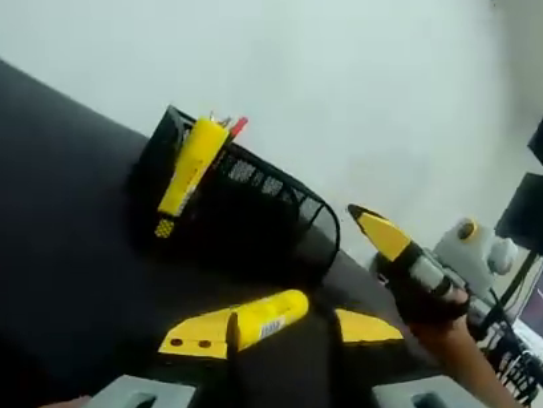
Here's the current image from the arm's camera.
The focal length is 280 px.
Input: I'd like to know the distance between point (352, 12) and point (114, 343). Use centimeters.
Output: Approximately 81.0 cm.
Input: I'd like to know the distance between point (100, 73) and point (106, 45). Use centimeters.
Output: Approximately 5.5 cm.
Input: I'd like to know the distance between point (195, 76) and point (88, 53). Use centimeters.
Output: Approximately 23.2 cm.
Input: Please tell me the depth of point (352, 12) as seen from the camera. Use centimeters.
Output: Approximately 60.1 cm.
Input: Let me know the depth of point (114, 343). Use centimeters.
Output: It's about 11.3 cm away.
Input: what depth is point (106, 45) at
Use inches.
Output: Approximately 15.6 in.
